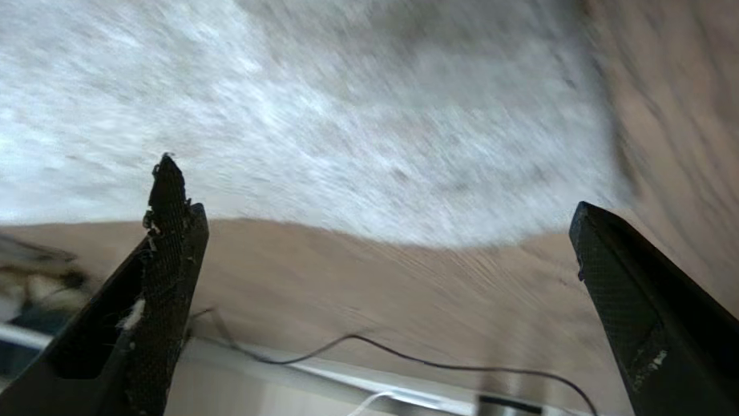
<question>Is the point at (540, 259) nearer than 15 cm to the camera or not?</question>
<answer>Nope</answer>
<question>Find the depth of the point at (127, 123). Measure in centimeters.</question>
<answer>25.0 cm, roughly.</answer>
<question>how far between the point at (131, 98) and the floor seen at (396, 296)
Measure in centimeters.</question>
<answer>My estimate is 33.0 cm.</answer>
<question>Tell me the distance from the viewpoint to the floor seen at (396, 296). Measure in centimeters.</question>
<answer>Close to 49.8 cm.</answer>
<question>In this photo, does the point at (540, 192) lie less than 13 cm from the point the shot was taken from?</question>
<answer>Nope</answer>
